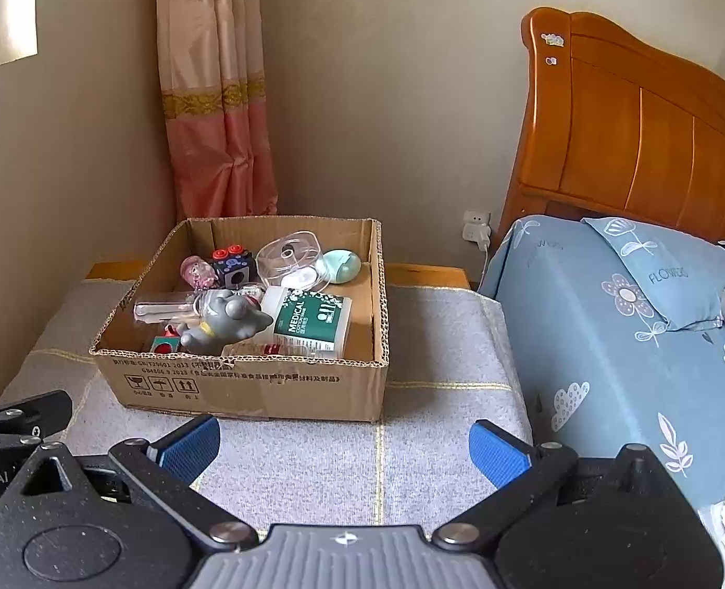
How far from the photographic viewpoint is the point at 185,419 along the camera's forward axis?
0.315 metres

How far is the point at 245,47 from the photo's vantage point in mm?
687

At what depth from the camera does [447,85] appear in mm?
983

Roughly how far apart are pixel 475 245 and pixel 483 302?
855 millimetres

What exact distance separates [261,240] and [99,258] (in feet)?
1.226

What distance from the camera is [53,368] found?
13.15 inches

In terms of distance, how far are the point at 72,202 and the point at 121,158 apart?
179 mm

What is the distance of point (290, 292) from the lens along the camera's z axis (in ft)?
1.206

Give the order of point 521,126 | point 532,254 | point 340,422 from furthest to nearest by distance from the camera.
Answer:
point 521,126, point 532,254, point 340,422

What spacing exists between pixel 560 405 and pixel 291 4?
46.59 inches

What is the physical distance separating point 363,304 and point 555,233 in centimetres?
71.0

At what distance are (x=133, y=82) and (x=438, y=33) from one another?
31.01 inches

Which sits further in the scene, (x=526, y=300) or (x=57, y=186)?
(x=526, y=300)

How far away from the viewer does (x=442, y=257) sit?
4.386ft

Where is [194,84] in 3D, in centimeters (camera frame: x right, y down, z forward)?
(-33.9, -44.4, 66.3)

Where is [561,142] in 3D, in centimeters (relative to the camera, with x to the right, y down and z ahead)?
(53.4, -41.7, 88.5)

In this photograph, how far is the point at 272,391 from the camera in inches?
11.66

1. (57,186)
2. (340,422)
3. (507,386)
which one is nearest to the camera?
(340,422)

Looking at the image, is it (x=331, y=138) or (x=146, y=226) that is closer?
(x=146, y=226)

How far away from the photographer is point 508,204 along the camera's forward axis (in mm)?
1070

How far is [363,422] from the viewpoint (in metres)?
0.331

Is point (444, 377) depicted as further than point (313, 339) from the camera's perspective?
Yes

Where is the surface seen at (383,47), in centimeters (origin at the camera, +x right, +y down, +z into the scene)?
(6.6, -69.2, 92.3)
